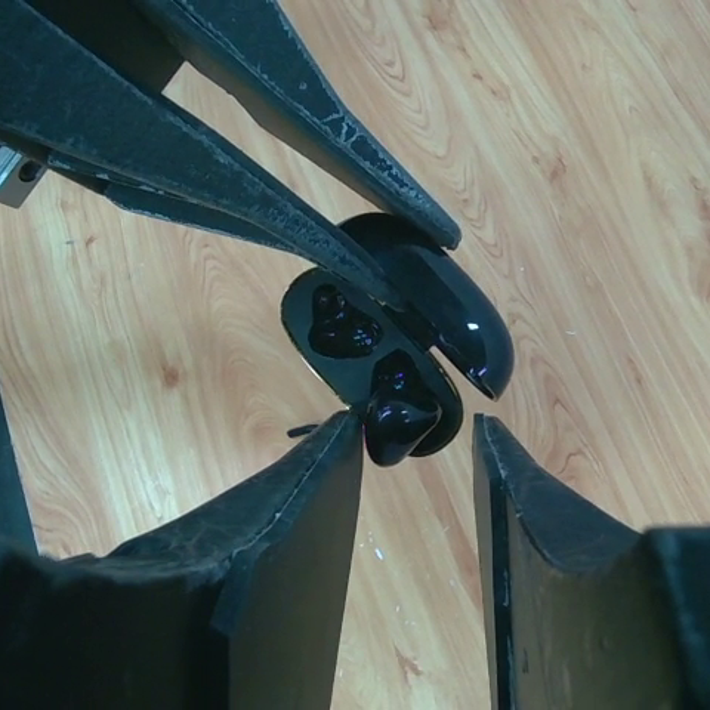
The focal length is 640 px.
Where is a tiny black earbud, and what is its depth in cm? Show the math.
Position in the image: (343, 336)
Opposite edges: (312, 307), (367, 354)
Span in the image = √((367 - 312)² + (354 - 307)²) = 72 px
Real span ≈ 1.7 cm
Distance = focal length × real span / span in the image = 640 × 1.7 / 72 = 15.1 cm
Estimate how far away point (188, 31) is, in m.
0.101
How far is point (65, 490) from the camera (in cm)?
43.9
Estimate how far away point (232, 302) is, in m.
0.487
